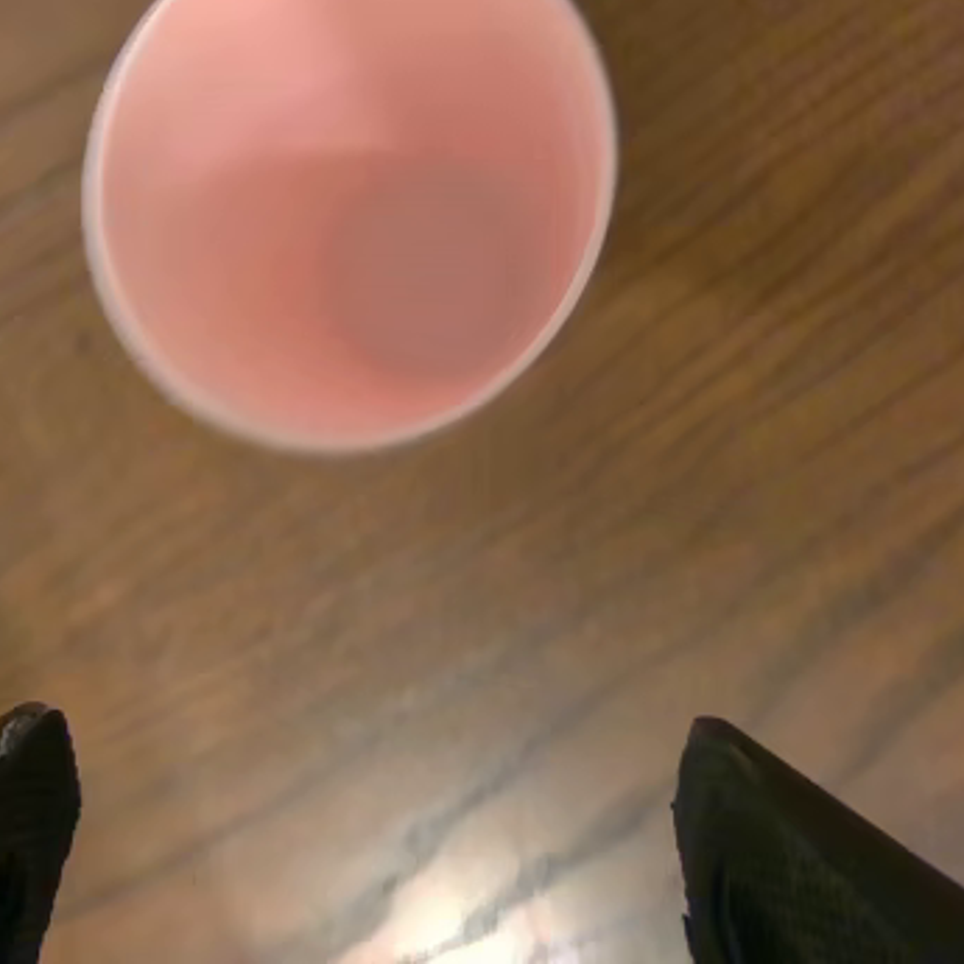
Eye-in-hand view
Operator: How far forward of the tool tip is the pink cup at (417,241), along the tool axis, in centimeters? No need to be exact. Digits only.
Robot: 13
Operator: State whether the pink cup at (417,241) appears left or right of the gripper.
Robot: right
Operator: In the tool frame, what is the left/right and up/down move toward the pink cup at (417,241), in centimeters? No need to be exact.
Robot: 1 to the right, 3 up
